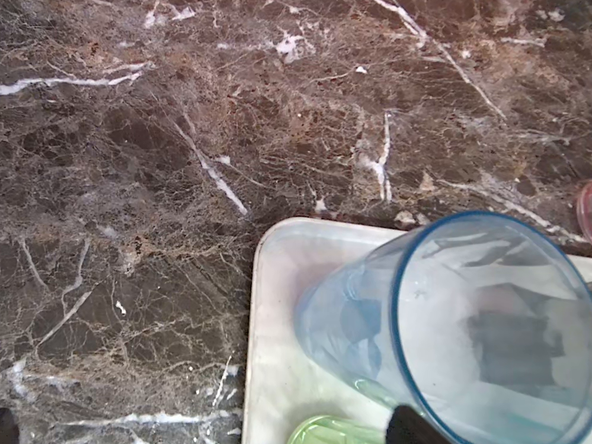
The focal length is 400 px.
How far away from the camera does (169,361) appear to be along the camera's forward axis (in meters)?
0.255

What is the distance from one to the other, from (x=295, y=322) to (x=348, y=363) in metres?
0.084

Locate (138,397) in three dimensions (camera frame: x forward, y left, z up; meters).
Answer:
(0.245, 0.101, -0.105)

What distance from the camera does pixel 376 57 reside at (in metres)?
0.361

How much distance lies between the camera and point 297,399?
0.276 meters

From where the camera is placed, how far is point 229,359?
0.882 feet

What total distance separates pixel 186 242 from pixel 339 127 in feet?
0.498

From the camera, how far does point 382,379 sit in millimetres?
170

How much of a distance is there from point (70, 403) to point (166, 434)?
6.3cm

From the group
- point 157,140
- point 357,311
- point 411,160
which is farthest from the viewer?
point 411,160

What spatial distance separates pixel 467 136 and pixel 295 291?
0.196 meters

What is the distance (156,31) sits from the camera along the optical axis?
300 mm

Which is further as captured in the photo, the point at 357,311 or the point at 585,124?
the point at 585,124

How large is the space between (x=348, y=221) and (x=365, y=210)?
17mm

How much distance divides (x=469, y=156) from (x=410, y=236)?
0.731ft

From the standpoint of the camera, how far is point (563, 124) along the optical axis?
0.405m

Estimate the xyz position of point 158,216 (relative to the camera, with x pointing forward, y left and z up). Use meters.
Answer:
(0.271, 0.099, 0.004)

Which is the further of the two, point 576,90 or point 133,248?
point 576,90

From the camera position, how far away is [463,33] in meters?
0.396

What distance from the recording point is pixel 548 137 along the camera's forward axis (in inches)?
15.58

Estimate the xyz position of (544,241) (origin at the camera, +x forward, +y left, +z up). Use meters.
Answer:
(0.181, -0.091, -0.006)

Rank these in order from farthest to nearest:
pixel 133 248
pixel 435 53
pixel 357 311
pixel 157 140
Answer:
pixel 435 53 → pixel 157 140 → pixel 133 248 → pixel 357 311

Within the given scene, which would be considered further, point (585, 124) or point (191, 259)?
point (585, 124)
